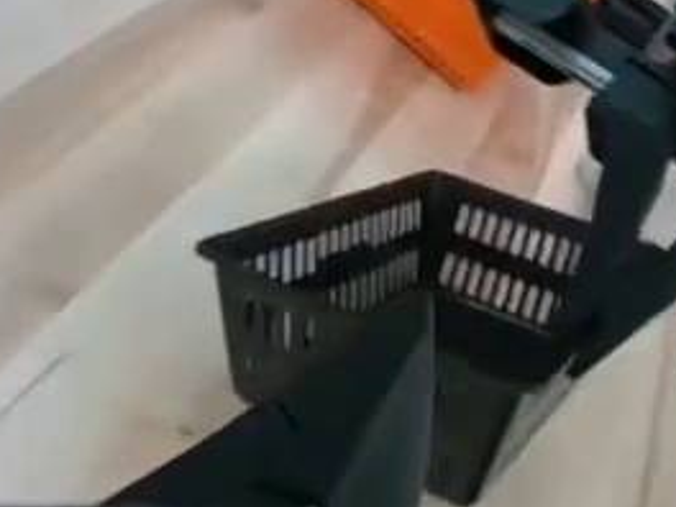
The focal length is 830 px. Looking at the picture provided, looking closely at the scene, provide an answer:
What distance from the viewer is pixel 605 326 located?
0.729ft

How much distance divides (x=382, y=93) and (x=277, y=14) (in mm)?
72

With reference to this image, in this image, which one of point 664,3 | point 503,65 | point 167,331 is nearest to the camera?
point 167,331

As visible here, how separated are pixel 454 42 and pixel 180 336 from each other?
23.7cm

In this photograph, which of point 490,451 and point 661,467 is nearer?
point 490,451

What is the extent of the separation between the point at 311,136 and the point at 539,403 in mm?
216

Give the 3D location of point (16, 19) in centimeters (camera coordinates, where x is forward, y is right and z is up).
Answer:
(38.9, -13.6, 10.3)

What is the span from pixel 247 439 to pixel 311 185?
327 millimetres

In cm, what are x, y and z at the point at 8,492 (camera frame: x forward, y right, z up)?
(27.7, -9.5, -7.1)

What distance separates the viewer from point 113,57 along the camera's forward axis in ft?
1.305

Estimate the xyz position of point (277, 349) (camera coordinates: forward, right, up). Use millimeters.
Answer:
(248, -15, -27)

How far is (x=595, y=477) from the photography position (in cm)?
35.4

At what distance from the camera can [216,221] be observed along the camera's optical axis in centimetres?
36.3

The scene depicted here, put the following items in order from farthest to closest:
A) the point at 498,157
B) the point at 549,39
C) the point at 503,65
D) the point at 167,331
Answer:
the point at 503,65 → the point at 498,157 → the point at 167,331 → the point at 549,39

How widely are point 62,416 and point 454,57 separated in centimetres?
28.5

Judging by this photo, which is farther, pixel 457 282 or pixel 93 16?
pixel 93 16

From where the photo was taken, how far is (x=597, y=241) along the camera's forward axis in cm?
22.1

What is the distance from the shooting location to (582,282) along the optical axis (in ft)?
0.731

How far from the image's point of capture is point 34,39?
387mm

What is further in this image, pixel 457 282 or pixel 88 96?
pixel 88 96

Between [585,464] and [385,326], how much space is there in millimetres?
292

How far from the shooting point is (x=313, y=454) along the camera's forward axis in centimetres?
6.7

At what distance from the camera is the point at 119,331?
32.0 cm
